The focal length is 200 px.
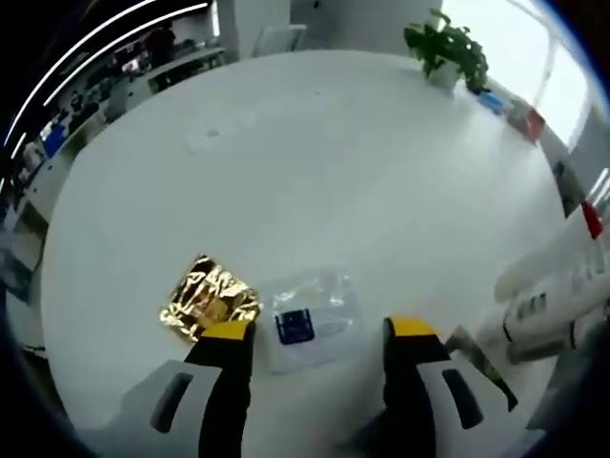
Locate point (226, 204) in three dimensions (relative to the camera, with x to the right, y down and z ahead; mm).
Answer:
(-76, -21, 174)

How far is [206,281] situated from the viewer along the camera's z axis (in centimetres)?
13.4

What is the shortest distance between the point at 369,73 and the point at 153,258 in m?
0.634

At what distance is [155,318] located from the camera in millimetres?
115

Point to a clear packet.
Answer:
(311,319)

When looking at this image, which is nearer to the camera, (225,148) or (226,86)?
(225,148)

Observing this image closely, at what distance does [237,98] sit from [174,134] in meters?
0.137

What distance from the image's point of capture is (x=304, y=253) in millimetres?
150

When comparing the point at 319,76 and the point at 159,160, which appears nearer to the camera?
the point at 159,160

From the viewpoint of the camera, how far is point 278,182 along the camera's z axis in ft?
0.616

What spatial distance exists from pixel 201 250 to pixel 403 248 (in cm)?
16.5

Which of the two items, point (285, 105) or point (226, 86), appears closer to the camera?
point (285, 105)

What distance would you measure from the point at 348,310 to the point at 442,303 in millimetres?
79

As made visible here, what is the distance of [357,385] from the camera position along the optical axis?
0.324ft

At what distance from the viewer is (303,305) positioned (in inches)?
5.09

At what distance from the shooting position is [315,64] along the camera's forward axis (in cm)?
47.0

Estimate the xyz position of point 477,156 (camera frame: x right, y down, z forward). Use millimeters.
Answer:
(290, -124, 245)

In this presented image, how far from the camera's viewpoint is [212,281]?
13.5cm

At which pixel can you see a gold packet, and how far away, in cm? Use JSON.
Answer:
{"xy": [209, 298], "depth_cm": 12.7}
